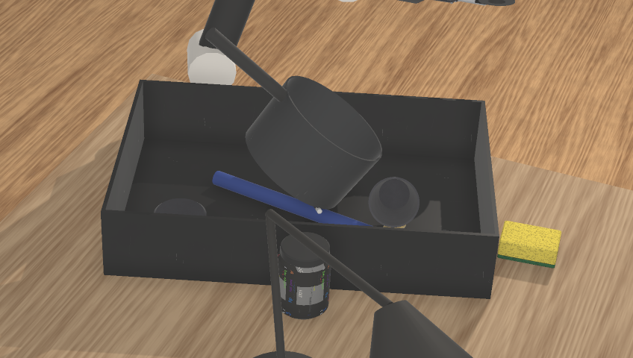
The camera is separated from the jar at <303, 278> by 2.09 m.
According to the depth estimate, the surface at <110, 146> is 2.51 m from the camera.
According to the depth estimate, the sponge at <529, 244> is 2.27 m from the camera.
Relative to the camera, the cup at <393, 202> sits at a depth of 2.35 m.
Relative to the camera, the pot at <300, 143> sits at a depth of 2.25 m.
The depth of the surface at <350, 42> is 4.82 m.
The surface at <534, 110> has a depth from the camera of 4.50 m.
